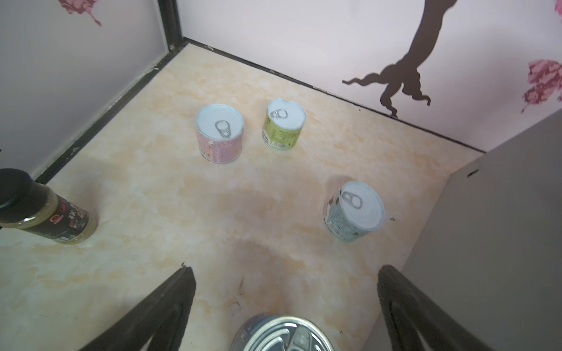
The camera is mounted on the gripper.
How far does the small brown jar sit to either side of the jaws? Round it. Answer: 23cm left, approximately.
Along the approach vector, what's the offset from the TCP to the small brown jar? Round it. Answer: The small brown jar: 11cm.
